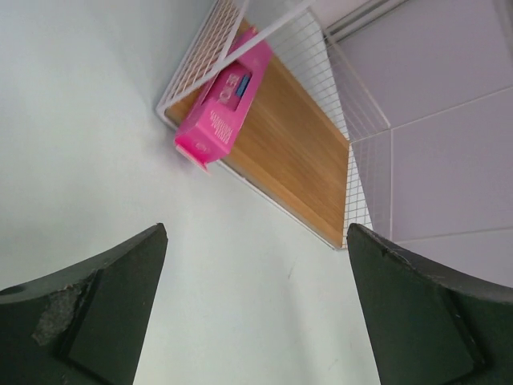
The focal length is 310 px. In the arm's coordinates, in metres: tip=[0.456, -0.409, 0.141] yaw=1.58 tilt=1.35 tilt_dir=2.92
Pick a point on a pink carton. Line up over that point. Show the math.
Pink carton: at (205, 136)
Where the gripper would land: (134, 262)
Error right in the picture ≈ 0.022 m
Error up in the picture ≈ 0.096 m
Picture right, in the arm's axes = (cos(yaw), sin(yaw)) = (cos(1.58), sin(1.58)) = (-0.009, 1.000)
Picture up, in the arm's axes = (-sin(yaw), cos(yaw)) = (-1.000, -0.009)
Move = error right × picture right + error up × picture up = 0.022 × (-0.009, 1.000) + 0.096 × (-1.000, -0.009) = (-0.096, 0.021) m
New position = tip + move = (0.456, -0.409) + (-0.096, 0.021) = (0.360, -0.388) m
Length of the move = √((-0.096)² + 0.021²) = 0.098 m
Lined up before the move (within 0.02 m)? 0.098 ≥ 0.02, so no
